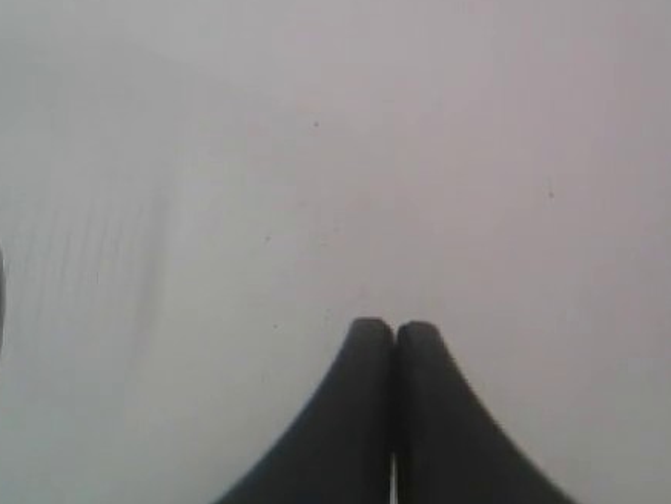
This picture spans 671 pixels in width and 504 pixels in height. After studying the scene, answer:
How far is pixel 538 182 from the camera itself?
34.3 cm

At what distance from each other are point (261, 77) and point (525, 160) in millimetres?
126

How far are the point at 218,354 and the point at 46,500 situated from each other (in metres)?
0.093

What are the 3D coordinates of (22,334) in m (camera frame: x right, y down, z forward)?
(-0.132, 0.034, 0.339)

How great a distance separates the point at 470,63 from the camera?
33.6 centimetres

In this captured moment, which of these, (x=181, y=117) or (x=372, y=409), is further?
(x=181, y=117)

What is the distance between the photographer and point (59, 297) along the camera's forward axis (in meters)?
0.338

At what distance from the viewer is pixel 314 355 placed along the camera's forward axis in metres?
0.346

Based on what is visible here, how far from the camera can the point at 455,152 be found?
0.339 metres

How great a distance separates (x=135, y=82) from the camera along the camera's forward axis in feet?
1.083

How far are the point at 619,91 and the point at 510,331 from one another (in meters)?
0.123

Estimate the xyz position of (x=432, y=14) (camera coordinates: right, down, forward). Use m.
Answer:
(0.044, -0.107, 0.333)

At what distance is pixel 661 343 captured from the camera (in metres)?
0.353

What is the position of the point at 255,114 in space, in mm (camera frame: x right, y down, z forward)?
(-35, -61, 334)

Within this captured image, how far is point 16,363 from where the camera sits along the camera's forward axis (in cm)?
34.0

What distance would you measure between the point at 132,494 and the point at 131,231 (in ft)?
0.371

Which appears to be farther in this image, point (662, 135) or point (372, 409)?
point (662, 135)

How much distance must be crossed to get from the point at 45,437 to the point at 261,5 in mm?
207

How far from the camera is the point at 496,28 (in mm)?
335

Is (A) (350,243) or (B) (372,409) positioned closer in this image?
(B) (372,409)

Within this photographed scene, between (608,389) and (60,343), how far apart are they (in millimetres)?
246
